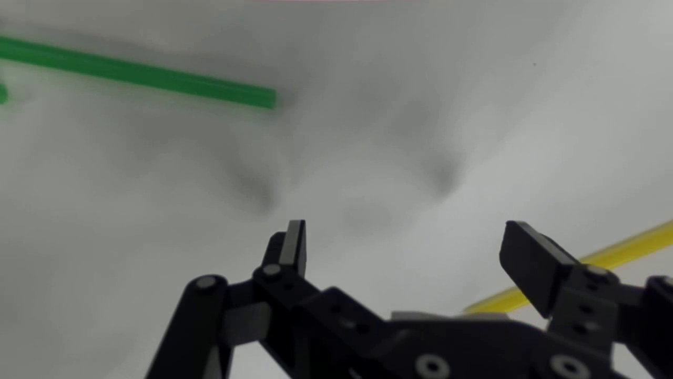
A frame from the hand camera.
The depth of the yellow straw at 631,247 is 7.9 inches.
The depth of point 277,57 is 5.7 inches.
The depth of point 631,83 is 6.4 inches.
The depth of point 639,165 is 7.2 inches.
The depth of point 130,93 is 5.8 inches.
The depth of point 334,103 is 6.1 inches.
